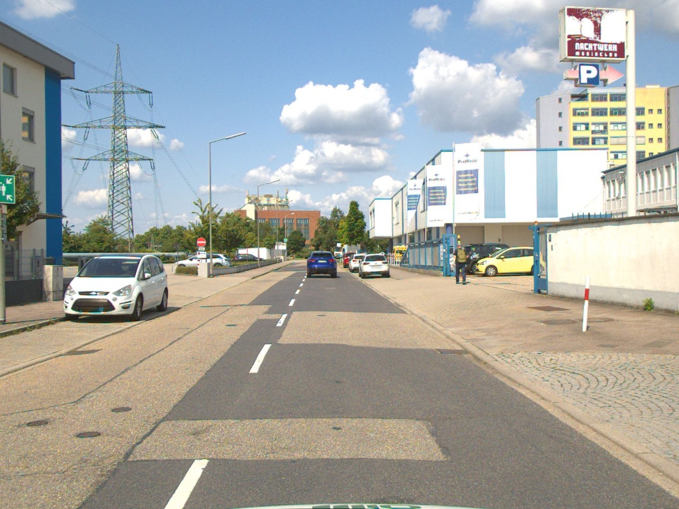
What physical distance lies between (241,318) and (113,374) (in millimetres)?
7876

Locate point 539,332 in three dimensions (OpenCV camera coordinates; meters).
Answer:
(3.80, 1.42, 13.10)

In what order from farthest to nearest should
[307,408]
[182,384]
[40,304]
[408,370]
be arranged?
[40,304] > [408,370] > [182,384] > [307,408]

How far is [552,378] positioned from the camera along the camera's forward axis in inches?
361

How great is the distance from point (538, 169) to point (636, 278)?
5160 centimetres

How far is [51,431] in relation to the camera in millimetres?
6433

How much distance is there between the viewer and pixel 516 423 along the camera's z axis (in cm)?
679

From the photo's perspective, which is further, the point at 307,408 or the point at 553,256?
the point at 553,256

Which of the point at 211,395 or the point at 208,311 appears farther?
the point at 208,311

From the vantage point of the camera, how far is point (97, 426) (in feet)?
21.3

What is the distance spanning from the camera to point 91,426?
6.45 meters

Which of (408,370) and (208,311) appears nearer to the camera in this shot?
(408,370)

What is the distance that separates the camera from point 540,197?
215 feet

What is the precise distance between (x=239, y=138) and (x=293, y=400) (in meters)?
38.6

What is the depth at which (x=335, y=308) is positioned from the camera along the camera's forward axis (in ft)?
67.8

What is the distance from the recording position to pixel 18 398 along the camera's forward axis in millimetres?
8018

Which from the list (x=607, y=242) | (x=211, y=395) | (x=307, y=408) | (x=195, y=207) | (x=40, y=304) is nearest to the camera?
(x=307, y=408)

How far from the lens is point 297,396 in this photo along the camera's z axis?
304 inches

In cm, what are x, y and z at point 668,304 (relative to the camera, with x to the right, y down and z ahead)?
(706, 102, 1482)

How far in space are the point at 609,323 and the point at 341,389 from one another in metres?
7.70

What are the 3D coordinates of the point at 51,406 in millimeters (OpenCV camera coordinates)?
(-3207, 1611, 7580)

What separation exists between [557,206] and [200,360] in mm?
59708

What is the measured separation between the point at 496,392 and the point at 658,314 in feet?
26.1
